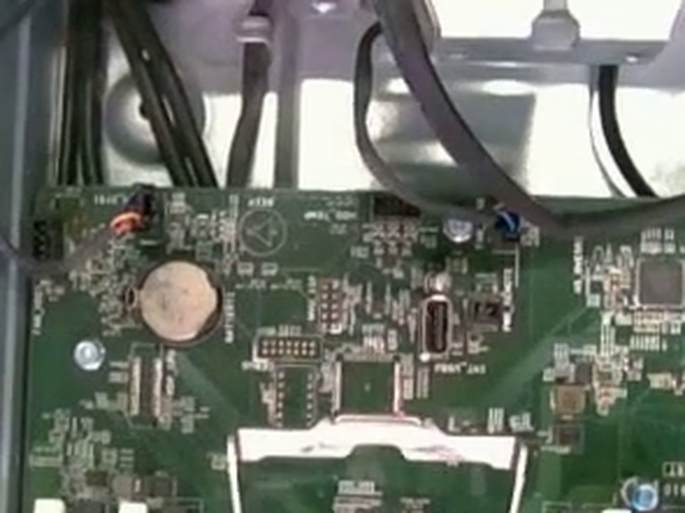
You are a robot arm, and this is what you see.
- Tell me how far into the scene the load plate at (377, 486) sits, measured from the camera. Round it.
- Around 23 cm.
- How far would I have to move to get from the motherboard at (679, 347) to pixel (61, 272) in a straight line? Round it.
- Around 16 cm.
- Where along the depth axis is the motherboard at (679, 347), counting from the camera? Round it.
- Around 23 cm.
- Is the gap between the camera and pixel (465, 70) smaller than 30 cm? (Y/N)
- Y.
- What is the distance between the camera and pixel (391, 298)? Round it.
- Around 24 cm.
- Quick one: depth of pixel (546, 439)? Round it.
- Around 23 cm.
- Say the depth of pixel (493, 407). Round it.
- Around 23 cm.
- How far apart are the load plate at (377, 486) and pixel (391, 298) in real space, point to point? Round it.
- Around 5 cm.
